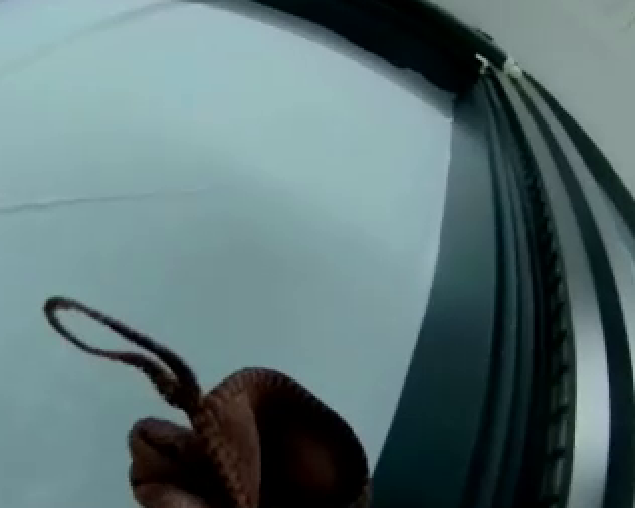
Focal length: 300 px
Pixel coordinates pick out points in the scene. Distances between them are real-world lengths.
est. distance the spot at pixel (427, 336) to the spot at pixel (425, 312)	0.8 inches
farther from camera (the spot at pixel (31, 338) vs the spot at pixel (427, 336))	The spot at pixel (427, 336)
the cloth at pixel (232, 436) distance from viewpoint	2.8 inches
